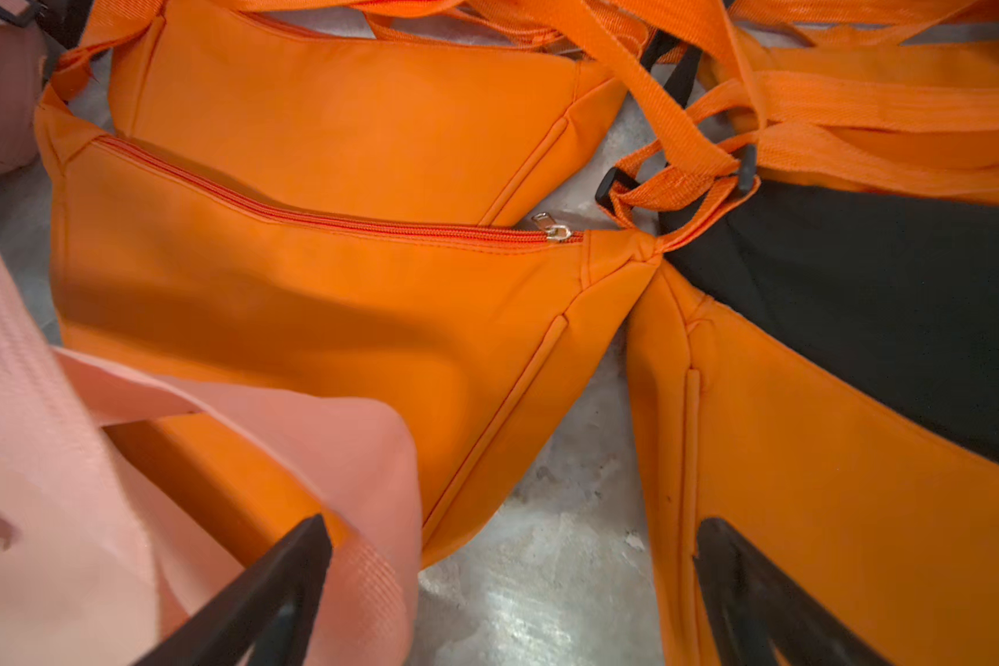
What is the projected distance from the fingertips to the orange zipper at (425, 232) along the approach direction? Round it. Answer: 12 cm
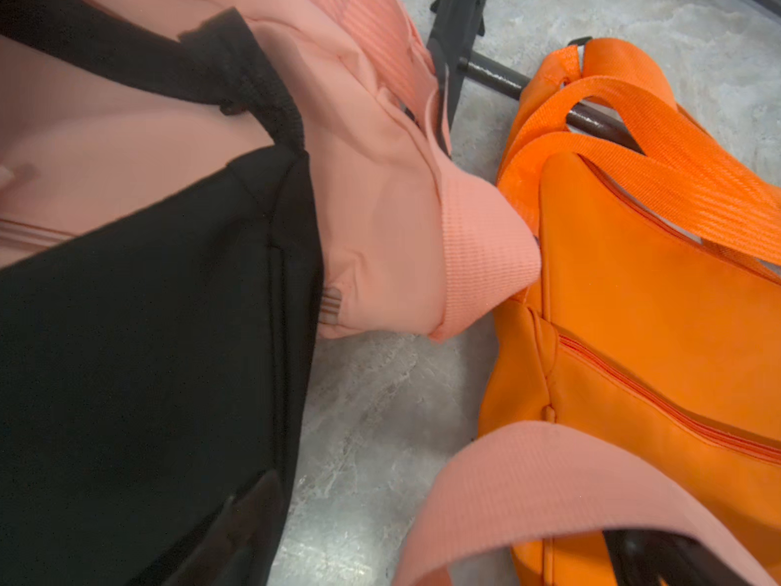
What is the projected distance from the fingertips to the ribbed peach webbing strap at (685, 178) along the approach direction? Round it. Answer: 12 cm
